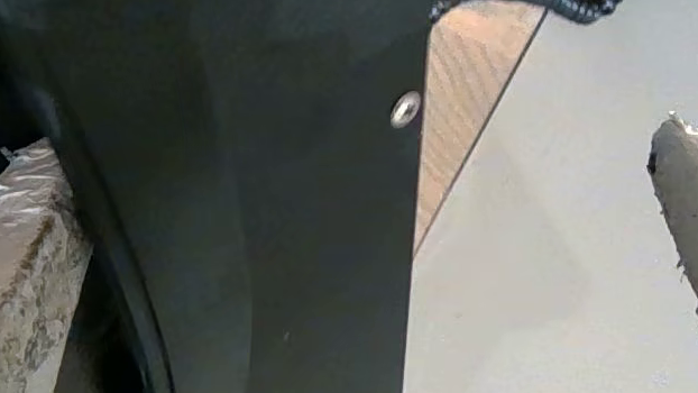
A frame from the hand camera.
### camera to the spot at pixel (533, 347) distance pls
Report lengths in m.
0.433 metres

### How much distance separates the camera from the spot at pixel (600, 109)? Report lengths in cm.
41.6 centimetres

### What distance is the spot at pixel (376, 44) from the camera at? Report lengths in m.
0.153 metres

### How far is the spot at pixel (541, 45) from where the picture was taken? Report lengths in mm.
442 millimetres

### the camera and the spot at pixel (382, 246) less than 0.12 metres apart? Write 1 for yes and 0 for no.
0

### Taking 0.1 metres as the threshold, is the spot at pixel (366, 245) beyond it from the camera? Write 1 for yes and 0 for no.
1

